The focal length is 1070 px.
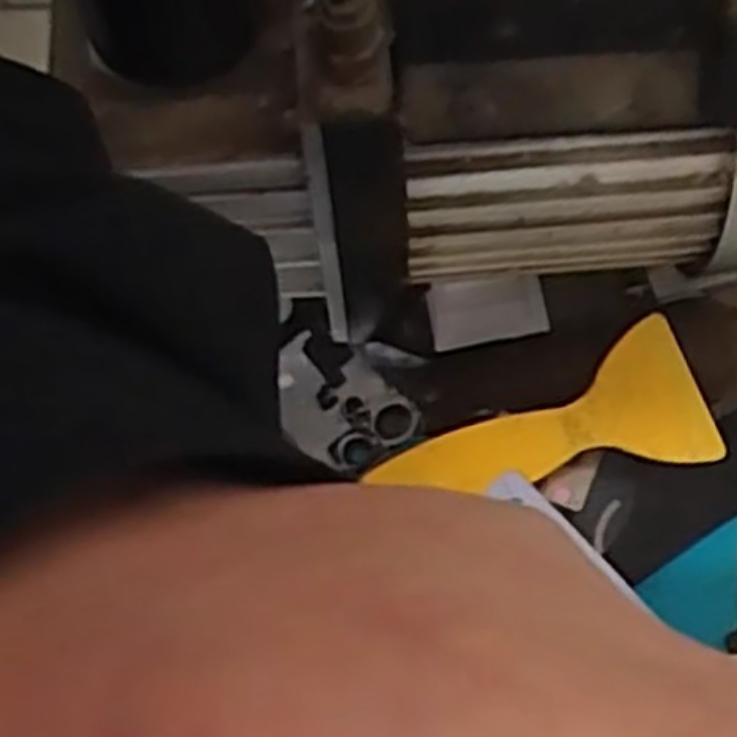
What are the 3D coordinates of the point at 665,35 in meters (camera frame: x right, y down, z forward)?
(0.090, -0.100, 0.337)

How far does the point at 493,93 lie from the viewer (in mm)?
341

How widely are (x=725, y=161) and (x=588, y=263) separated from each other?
0.194 ft

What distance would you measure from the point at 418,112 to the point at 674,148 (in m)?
0.085

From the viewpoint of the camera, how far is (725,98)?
33.6 centimetres

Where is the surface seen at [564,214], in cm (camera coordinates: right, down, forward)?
(6.6, -5.0, 36.5)

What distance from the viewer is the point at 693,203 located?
366 mm

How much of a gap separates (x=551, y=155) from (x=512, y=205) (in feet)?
0.068

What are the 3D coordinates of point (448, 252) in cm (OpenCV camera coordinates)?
(2.8, -3.9, 37.7)

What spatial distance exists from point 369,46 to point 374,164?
0.036 metres

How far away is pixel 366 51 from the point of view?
0.310 metres

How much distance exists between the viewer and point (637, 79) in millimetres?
340

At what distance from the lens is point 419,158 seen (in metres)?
0.348

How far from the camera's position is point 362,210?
1.162 feet

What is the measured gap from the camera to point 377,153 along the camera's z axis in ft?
1.079

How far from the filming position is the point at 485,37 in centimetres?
33.0
